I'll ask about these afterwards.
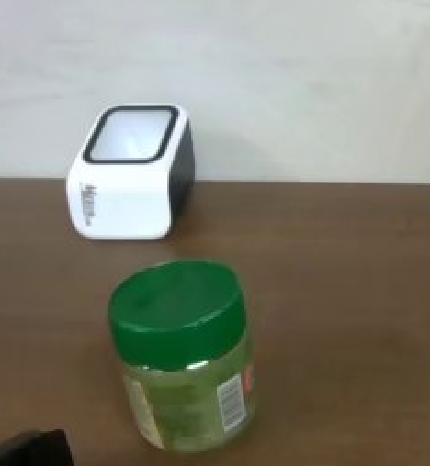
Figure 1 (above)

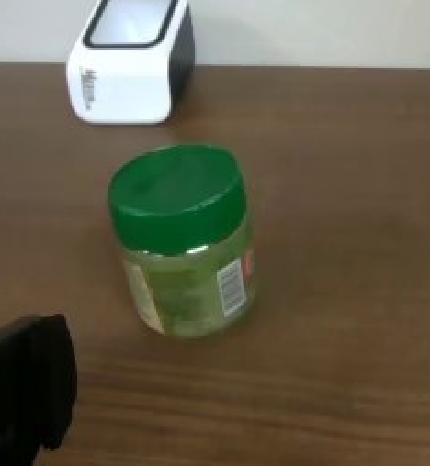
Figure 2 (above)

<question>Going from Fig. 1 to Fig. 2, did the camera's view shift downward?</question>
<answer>Yes.</answer>
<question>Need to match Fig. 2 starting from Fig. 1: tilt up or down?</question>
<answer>Down.</answer>
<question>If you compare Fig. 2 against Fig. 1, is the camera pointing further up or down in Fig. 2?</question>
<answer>Down.</answer>
